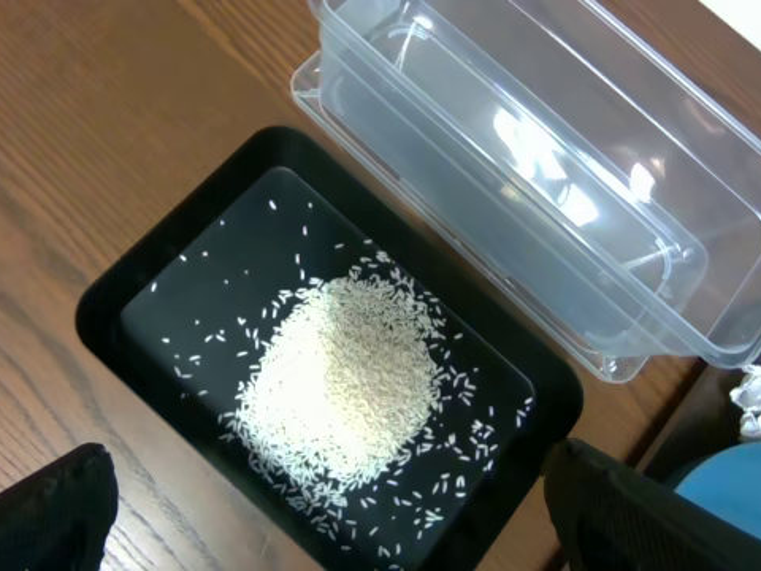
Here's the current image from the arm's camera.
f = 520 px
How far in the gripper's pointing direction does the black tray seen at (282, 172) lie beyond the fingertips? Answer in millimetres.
Still 296mm.

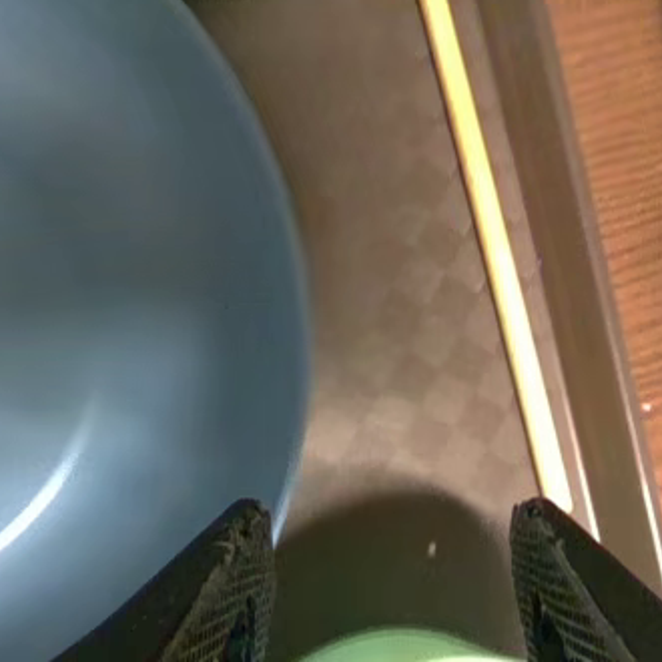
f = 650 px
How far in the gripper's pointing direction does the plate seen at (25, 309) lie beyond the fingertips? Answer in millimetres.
Still 69mm.

